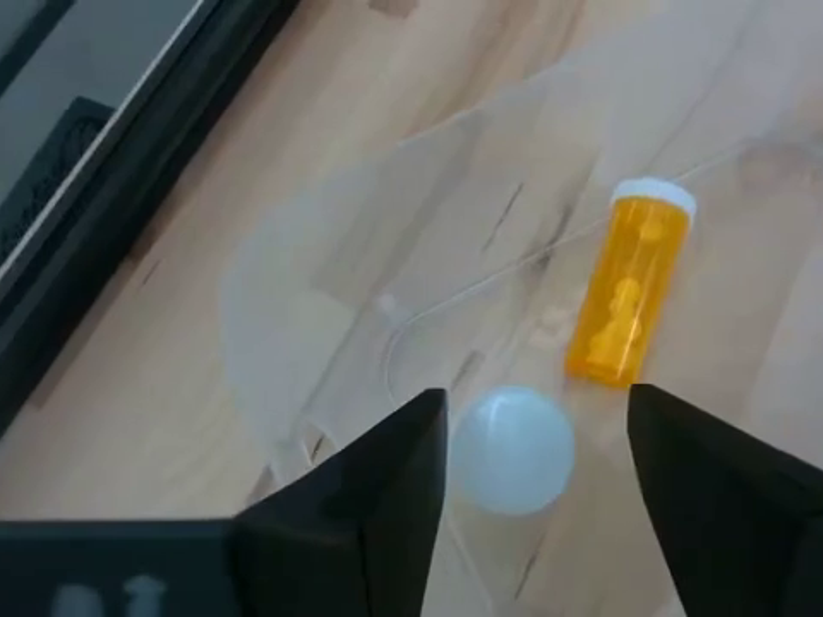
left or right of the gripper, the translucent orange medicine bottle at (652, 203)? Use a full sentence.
To grasp the translucent orange medicine bottle at (652, 203), the jaws have to slide right.
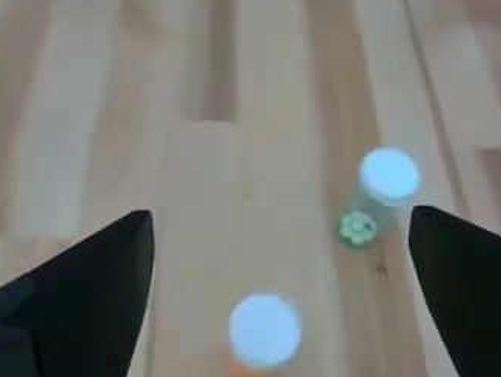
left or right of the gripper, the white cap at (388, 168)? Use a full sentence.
To grasp the white cap at (388, 168), the jaws have to slide right.
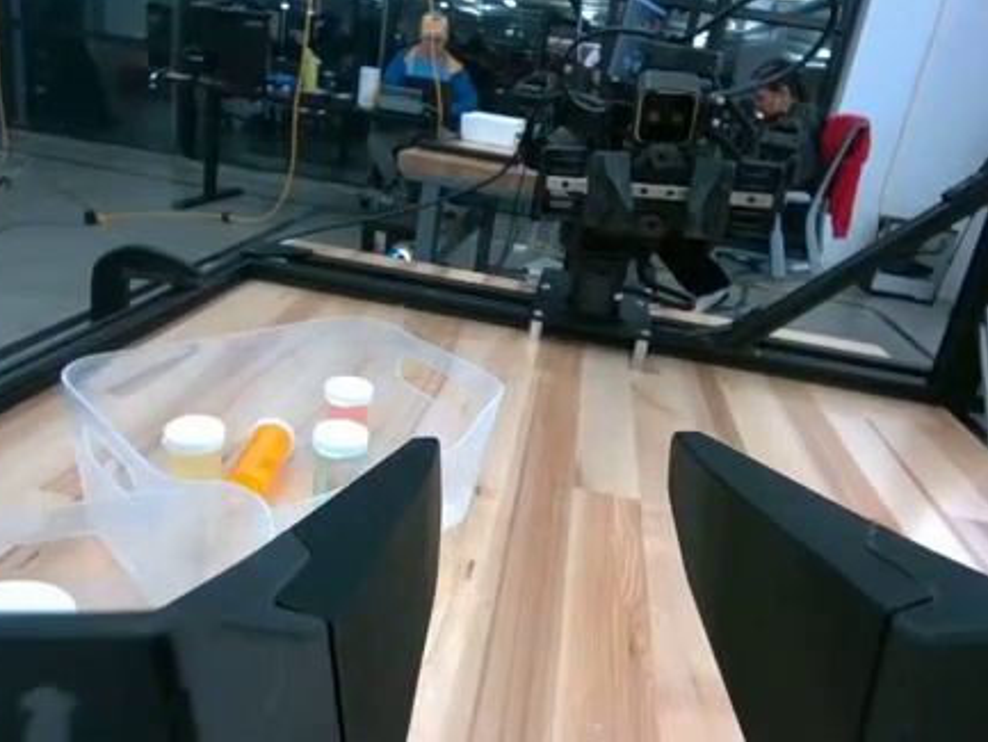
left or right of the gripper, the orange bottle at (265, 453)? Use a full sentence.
To grasp the orange bottle at (265, 453), the jaws have to slide left.
